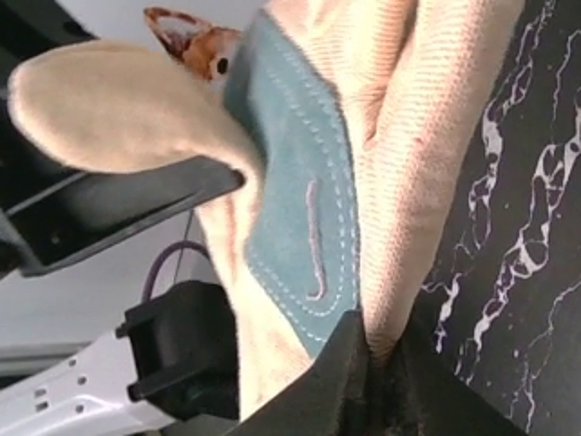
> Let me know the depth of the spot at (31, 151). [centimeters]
Looking through the camera, the spot at (31, 151) is about 23.8 cm away.
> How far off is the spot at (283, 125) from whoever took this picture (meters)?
The spot at (283, 125) sits 0.175 m from the camera.
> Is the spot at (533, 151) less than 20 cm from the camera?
no
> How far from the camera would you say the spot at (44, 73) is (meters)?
Measured from the camera, the spot at (44, 73) is 0.180 m away.
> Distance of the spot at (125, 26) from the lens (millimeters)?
The range from the camera to the spot at (125, 26) is 694 mm.
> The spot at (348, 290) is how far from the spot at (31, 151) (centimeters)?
Between the spot at (31, 151) and the spot at (348, 290), the distance is 14.0 cm.
